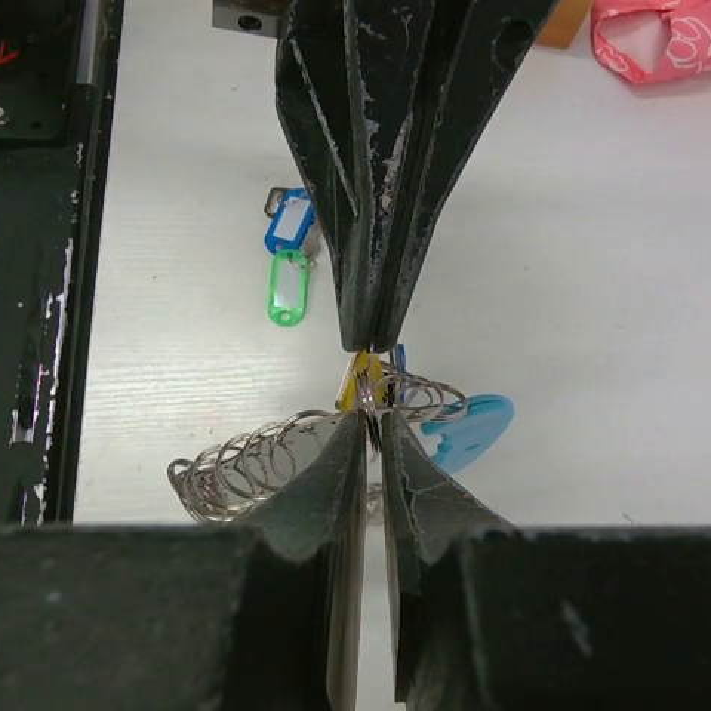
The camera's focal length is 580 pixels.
1. Is the blue label tag located at [291, 222] within reach for the gripper fingertips if they can only go 10 cm in a straight line?
A: No B: Yes
A
2. On which side of the green label tag located at [289, 285] does the gripper appear in the picture, right or left?
A: left B: right
B
